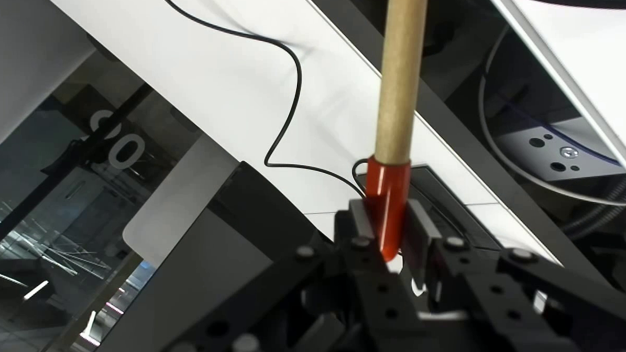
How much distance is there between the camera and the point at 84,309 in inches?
178.90

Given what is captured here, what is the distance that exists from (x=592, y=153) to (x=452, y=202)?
184 millimetres

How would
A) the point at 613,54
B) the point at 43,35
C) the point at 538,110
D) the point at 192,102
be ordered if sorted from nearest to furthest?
1. the point at 613,54
2. the point at 538,110
3. the point at 192,102
4. the point at 43,35

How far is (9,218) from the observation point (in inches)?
76.32

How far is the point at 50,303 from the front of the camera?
4.404 meters

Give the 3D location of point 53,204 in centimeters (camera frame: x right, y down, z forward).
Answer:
(-297.0, 32.1, 439.9)

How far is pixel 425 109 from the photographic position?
47.1cm

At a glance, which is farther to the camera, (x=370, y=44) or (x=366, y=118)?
(x=366, y=118)

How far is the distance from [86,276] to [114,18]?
466.5 cm

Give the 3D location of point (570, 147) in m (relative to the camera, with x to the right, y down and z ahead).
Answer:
(0.331, -0.036, 0.496)

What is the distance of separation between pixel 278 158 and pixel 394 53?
736 mm

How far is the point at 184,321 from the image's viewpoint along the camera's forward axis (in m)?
0.437

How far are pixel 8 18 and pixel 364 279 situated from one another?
58.66 inches

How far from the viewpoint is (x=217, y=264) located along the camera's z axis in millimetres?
462

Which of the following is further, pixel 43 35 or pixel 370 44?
pixel 43 35

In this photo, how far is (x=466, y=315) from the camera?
102 mm

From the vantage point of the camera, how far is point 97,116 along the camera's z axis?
4378 millimetres

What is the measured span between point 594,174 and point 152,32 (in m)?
0.761

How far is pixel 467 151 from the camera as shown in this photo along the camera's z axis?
19.35 inches

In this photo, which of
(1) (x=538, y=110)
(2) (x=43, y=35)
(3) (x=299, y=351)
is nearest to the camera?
(3) (x=299, y=351)

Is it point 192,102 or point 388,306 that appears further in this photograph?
point 192,102

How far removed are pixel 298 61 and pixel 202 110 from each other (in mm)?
474

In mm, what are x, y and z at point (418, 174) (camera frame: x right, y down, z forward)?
(159, -3, 577)
